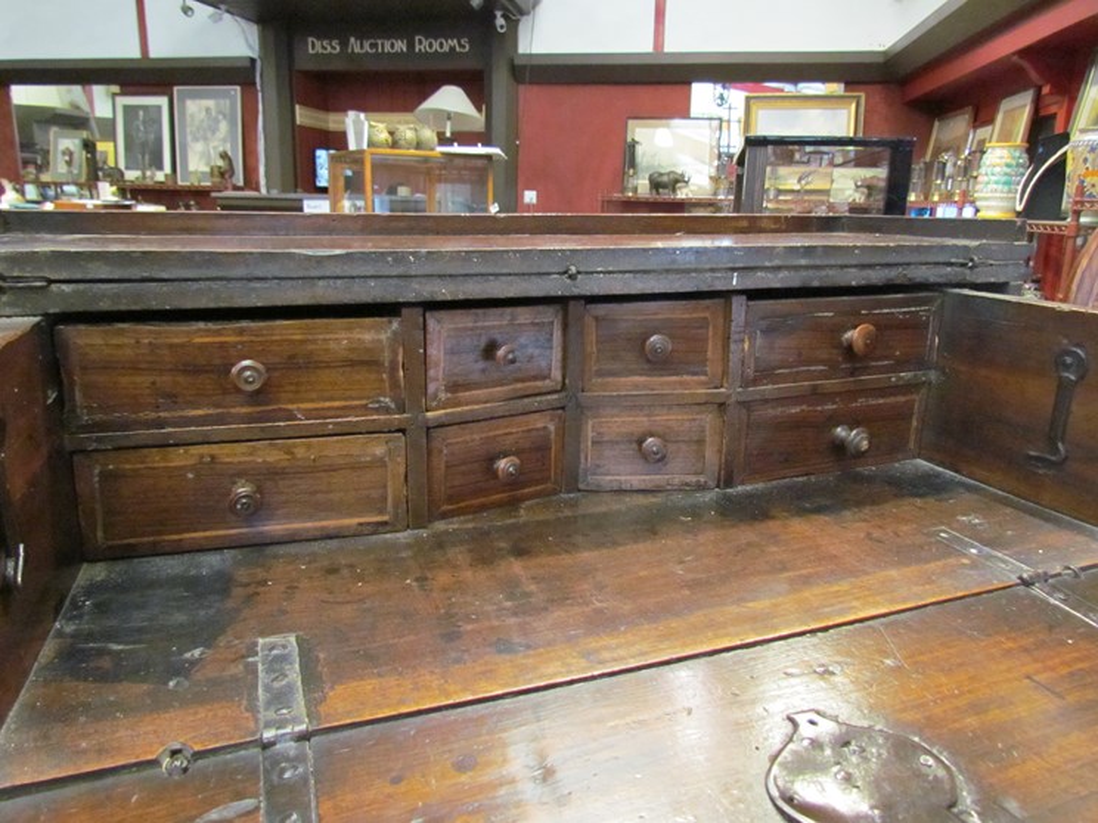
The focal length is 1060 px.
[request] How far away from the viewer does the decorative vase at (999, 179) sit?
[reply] I'd estimate 460.0 centimeters.
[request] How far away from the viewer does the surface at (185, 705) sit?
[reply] I'd estimate 228.5 centimeters.
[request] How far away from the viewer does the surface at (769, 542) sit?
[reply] I'd estimate 266.4 centimeters.
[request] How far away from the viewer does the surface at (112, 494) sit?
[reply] I'd estimate 250.7 centimeters.
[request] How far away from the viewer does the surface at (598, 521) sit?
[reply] I'd estimate 270.9 centimeters.
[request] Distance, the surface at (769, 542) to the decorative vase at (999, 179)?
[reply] It comes to 273.4 centimeters.
